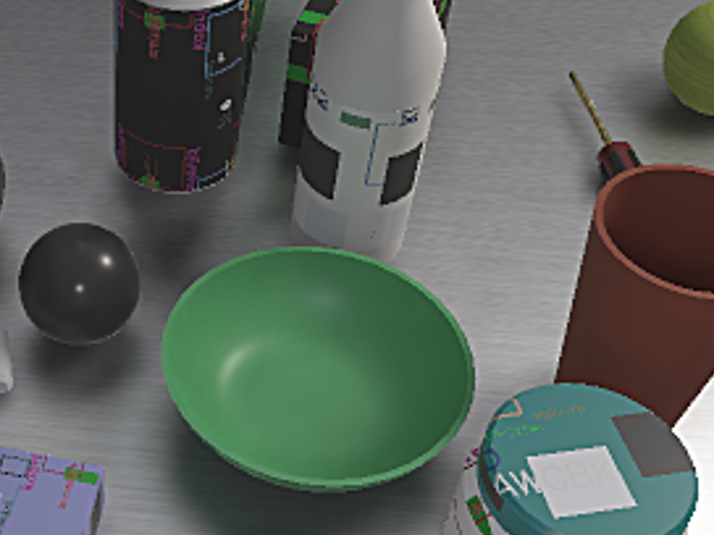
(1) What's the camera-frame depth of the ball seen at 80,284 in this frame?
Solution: Roughly 547 mm.
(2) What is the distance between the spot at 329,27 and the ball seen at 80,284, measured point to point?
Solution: Roughly 157 mm.
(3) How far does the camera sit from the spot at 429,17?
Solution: Roughly 561 mm.
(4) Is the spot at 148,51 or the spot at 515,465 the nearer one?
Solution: The spot at 515,465.
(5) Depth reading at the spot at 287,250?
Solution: Roughly 596 mm.
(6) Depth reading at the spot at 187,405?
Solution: Roughly 541 mm.
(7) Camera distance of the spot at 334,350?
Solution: Roughly 601 mm.
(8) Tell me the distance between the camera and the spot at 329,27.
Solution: Roughly 568 mm.
